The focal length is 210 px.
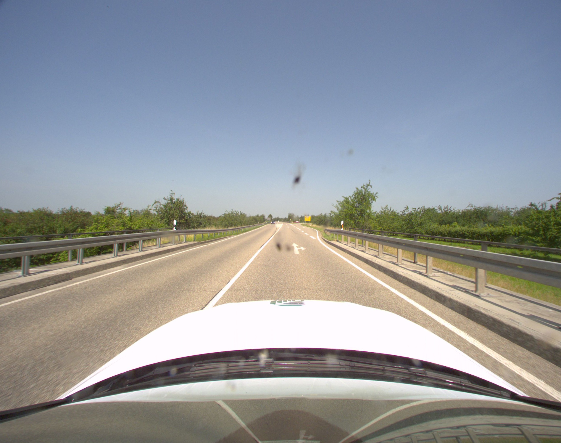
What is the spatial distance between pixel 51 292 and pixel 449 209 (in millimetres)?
78326

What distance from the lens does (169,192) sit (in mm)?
29715

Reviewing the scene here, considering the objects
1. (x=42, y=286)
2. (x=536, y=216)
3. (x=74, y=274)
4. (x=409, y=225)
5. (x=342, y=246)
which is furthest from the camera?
(x=409, y=225)

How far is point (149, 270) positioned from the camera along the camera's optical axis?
6605mm

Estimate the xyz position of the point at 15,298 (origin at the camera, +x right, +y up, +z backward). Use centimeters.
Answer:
(-531, -152, -414)

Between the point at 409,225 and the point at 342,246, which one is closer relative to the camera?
the point at 342,246

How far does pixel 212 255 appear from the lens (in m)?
8.97

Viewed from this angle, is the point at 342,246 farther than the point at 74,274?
Yes

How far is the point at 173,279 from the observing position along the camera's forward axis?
17.8ft

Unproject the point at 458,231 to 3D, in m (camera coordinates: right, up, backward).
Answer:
(29.83, -1.98, -35.88)

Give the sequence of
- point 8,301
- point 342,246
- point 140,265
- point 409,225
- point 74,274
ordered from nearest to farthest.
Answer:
point 8,301 < point 74,274 < point 140,265 < point 342,246 < point 409,225

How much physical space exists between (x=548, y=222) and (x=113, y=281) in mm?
31029

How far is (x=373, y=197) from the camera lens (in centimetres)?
2419

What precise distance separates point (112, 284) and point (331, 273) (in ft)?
18.2

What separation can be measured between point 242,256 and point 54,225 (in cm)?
3072

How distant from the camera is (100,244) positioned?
7016 mm

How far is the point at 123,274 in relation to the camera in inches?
237

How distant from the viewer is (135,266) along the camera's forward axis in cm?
704

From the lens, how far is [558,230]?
18345 millimetres

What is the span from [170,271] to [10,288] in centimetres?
298

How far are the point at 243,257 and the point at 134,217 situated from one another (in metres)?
20.7

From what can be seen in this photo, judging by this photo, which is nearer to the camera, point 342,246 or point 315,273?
point 315,273

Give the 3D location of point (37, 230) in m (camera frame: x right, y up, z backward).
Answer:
(-27.19, -1.15, -23.08)
